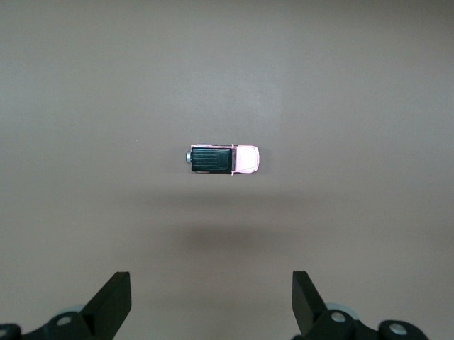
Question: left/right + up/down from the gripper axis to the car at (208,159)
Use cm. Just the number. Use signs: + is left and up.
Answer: [2.6, 5.9]

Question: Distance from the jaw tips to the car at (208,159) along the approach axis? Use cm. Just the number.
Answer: 32.1

